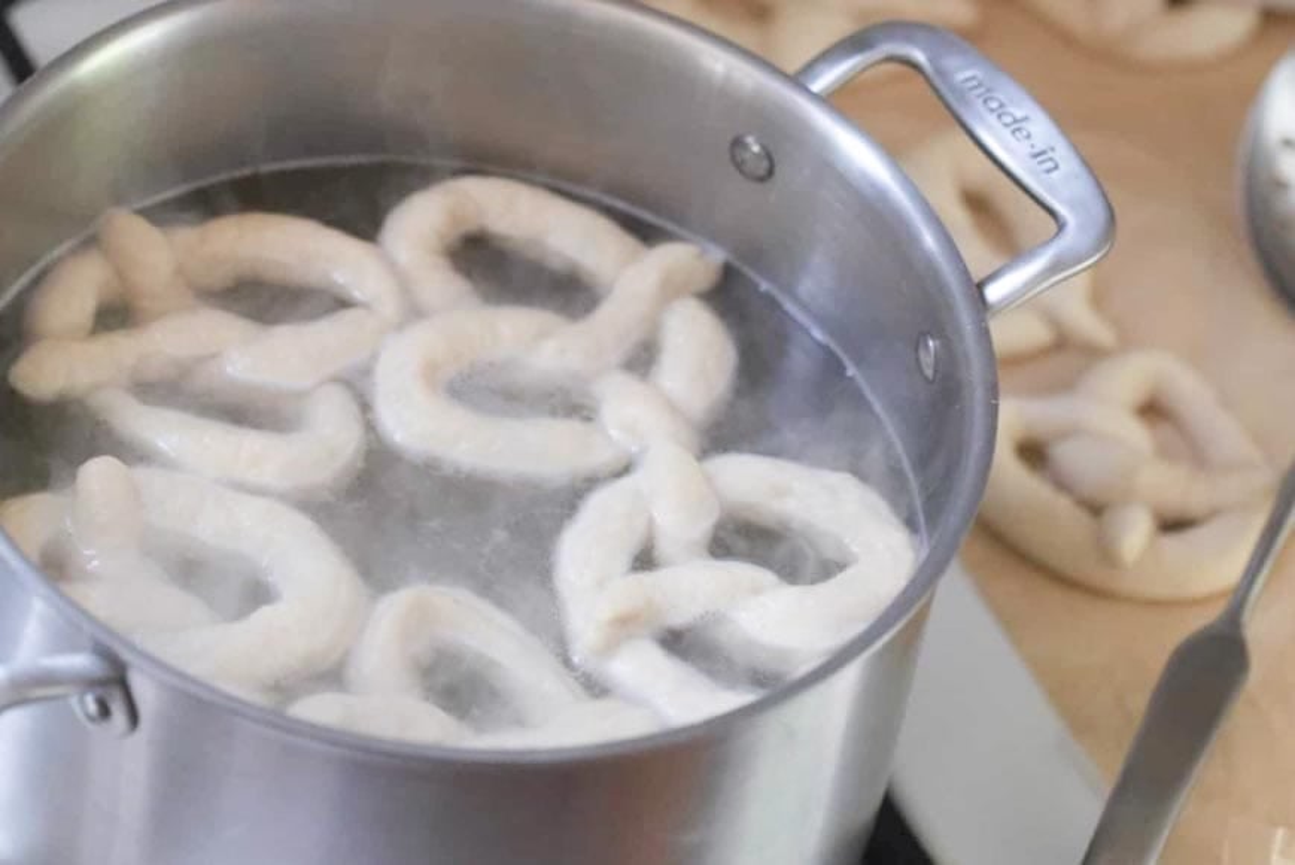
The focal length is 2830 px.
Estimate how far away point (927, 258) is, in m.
0.794
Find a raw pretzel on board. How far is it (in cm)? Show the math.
Location: (1130, 482)
Edges: (996, 452), (1264, 515)
Apparent size = sqrt((1264 - 996)**2 + (515 - 452)**2) = 275 px
Actual size ~ 9.0 cm
Distance = focal length * actual size / apparent size = 2830 * 9.0 / 275 = 92.6 cm
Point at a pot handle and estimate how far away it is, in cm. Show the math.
Location: (999, 140)
Edges: (879, 24), (1097, 257)
Apparent size = sqrt((1097 - 879)**2 + (257 - 24)**2) = 319 px
Actual size ~ 9.0 cm
Distance = focal length * actual size / apparent size = 2830 * 9.0 / 319 = 79.8 cm
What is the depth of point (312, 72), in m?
0.860
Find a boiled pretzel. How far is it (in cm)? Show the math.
Location: (200, 328)
Edges: (27, 325), (397, 287)
Apparent size = sqrt((397 - 27)**2 + (325 - 287)**2) = 372 px
Actual size ~ 10.8 cm
Distance = focal length * actual size / apparent size = 2830 * 10.8 / 372 = 82.2 cm
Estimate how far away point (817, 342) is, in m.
0.877
